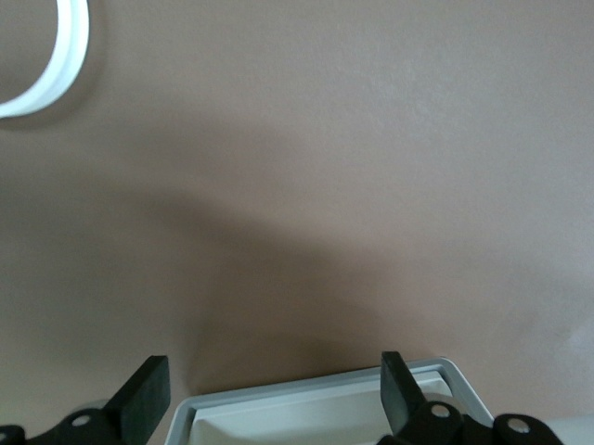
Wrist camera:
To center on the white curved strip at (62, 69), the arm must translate left.
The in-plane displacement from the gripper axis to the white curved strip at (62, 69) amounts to 6.2 in to the left and 6.5 in up.
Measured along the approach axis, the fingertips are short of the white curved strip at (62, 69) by 4.0 in.
